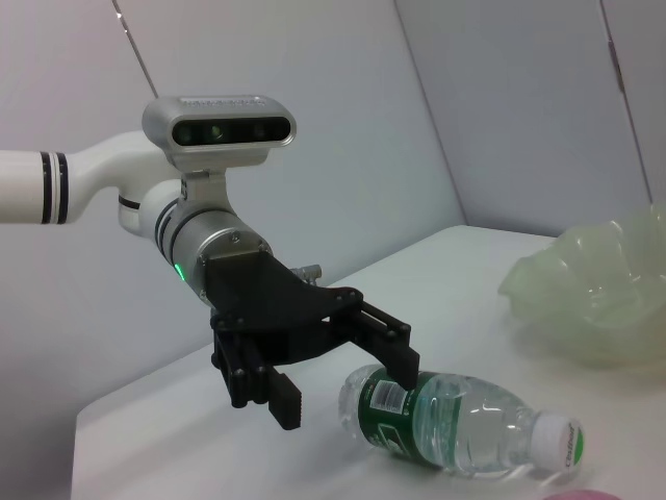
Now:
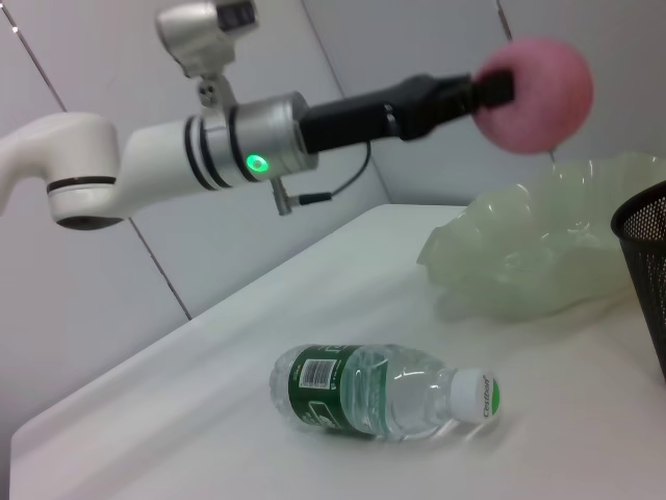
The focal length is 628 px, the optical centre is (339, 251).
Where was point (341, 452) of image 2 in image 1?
[406, 480]
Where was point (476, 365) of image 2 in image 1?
[558, 408]
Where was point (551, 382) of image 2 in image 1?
[637, 438]
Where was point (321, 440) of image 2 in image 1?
[384, 463]
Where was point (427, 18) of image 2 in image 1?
[531, 42]
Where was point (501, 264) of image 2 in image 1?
[586, 303]
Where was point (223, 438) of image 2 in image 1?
[285, 445]
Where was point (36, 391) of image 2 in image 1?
[106, 372]
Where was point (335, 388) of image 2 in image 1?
[408, 414]
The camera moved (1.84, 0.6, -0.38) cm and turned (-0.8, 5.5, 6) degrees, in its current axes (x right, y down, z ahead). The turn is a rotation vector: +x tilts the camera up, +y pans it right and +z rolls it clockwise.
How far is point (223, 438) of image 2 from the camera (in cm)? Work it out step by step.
In image 1: (285, 445)
Lens distortion: small
With the camera's turn undone = (285, 445) rotated by (0.8, -5.5, -6) degrees = (244, 445)
Parallax in x = 244 - 223 = 21 px
Pixels from centre = 244 - 339 = -95 px
Depth = (focal length * move right - pixels from centre * move ahead) / parallax = (628 * 1.84 - (-95) * (-0.38)) / 21 = (1155.52 - 36.1) / 21 = 1119.42 / 21 = 53.3 cm
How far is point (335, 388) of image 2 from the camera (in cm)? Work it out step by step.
In image 1: (408, 414)
Lens distortion: small
With the camera's turn undone = (408, 414) rotated by (0.8, -5.5, -6) degrees = (363, 399)
Parallax in x = 363 - 335 = 28 px
Pixels from centre = 363 - 339 = 24 px
Depth = (focal length * move right - pixels from centre * move ahead) / parallax = (628 * 1.84 - 24 * (-0.38)) / 28 = (1155.52 - (-9.12)) / 28 = 1164.64 / 28 = 41.6 cm
